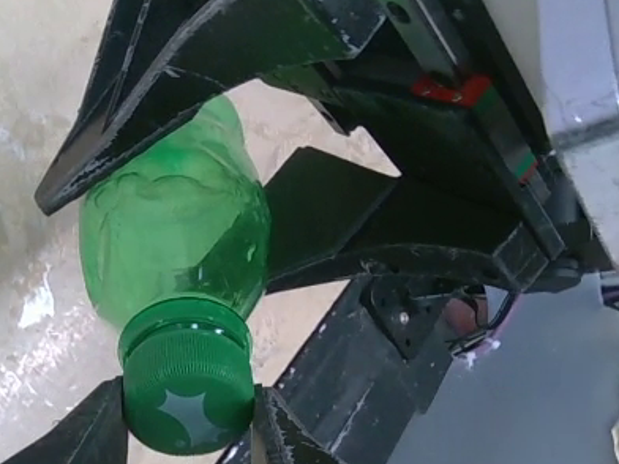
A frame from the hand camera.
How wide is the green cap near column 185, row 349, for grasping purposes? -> About 28 millimeters.
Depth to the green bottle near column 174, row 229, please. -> It's roughly 164 millimeters from the lens.
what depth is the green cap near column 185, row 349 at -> The camera is 133 millimeters from the green cap near column 185, row 349.
